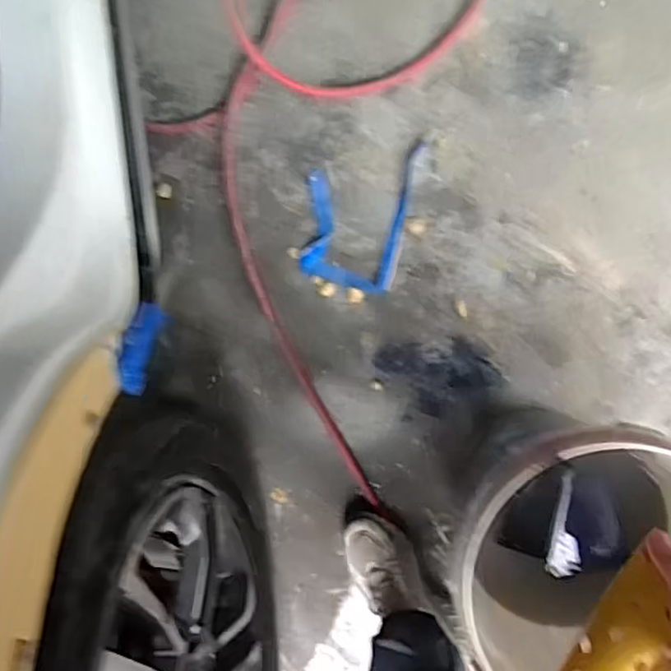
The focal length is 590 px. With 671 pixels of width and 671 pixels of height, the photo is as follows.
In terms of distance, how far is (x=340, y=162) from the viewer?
0.948 m

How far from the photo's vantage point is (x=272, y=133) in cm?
94.5

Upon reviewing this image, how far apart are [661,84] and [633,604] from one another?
30.80 inches

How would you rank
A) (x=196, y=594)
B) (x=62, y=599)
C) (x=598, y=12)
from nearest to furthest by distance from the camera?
(x=62, y=599) → (x=196, y=594) → (x=598, y=12)

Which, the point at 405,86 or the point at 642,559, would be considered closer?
the point at 642,559

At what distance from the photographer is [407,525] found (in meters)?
0.933

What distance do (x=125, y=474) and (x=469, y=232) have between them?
0.632 meters

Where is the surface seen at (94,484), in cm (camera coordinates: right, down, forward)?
(-20.2, 12.6, 50.0)

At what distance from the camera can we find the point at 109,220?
2.120 feet

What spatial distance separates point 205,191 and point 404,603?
707 mm

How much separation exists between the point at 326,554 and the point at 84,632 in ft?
1.747

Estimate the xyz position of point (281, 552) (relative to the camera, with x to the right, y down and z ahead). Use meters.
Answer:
(-0.087, 0.349, 0.956)

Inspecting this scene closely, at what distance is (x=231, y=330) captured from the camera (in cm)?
96.8

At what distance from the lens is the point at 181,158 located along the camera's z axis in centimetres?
97.1

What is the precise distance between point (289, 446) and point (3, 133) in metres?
0.591

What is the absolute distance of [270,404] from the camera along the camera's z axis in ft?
3.184

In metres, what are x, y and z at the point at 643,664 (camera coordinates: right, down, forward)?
(0.224, 0.239, 0.432)

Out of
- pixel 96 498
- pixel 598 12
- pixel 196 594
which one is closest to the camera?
pixel 96 498

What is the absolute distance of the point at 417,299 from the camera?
940 millimetres

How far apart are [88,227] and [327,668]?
1.369m

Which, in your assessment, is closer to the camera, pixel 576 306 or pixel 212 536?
pixel 212 536

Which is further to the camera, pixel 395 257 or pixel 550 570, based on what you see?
pixel 395 257

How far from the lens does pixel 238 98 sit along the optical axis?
940mm
